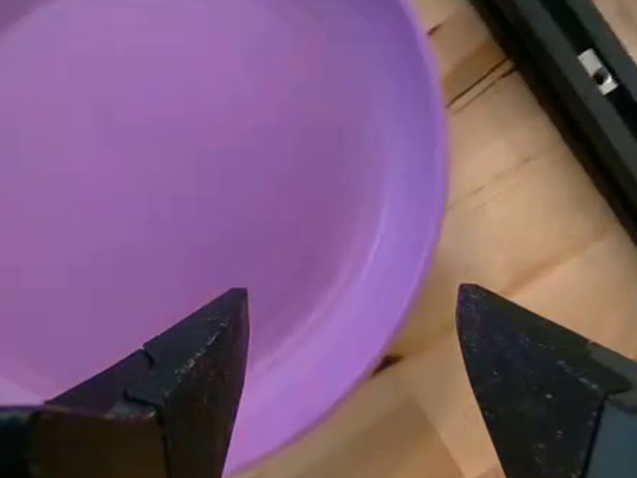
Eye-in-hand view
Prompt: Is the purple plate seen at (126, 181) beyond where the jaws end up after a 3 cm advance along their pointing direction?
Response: Yes

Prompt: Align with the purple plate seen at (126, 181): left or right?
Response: left

